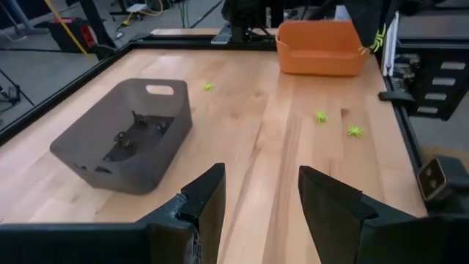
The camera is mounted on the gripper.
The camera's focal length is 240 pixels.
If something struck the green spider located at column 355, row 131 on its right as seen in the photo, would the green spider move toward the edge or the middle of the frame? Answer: the middle
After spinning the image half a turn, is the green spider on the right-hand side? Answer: no
